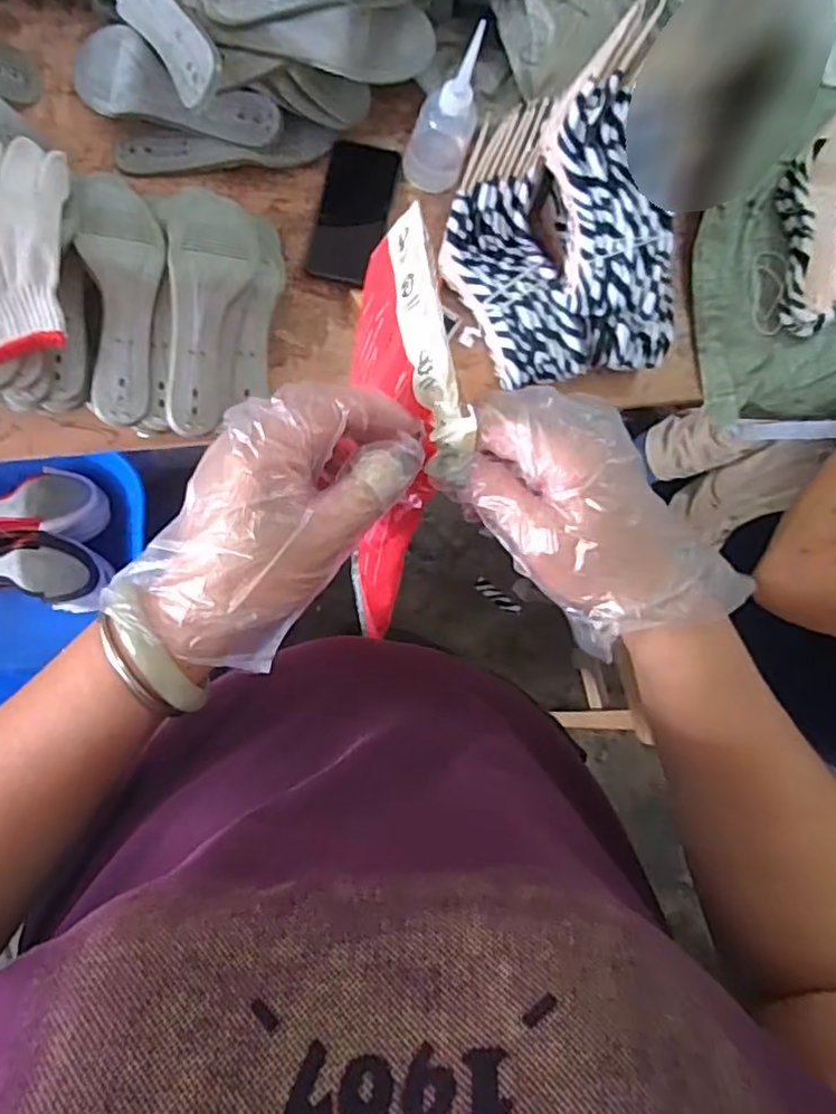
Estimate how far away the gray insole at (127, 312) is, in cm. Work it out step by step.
Edge pixels: (110, 175), (132, 427)
Physical size ≈ 23.9 cm
Size in the image = √((132 − 110)² + (427 − 175)²) = 253 px
Focal length ≈ 680 px
Distance from the camera = focal length × physical size ÷ size in the image = 680 × 23.9 ÷ 253 = 64.2 cm
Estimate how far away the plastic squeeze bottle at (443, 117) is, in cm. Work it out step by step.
Edge pixels: (481, 19), (423, 193)
Physical size ≈ 18.1 cm
Size in the image = √((481 − 423)² + (193 − 19)²) = 183 px
Distance from the camera = focal length × physical size ÷ size in the image = 680 × 18.1 ÷ 183 = 67.3 cm
